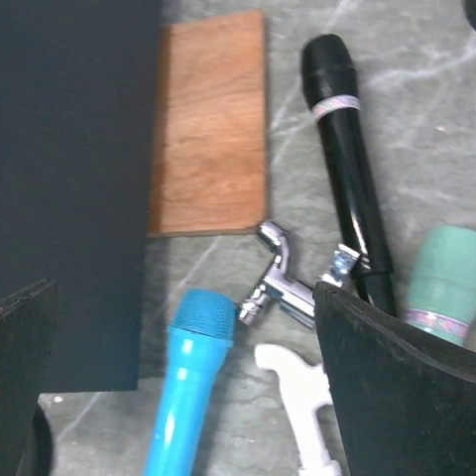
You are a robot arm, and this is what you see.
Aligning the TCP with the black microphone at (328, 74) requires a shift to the right.
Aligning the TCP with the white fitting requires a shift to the right.
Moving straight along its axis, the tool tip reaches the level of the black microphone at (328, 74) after 9.3 in.
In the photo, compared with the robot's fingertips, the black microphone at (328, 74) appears higher.
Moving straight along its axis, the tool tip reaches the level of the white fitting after 1.4 in.
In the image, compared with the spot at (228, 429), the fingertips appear higher.
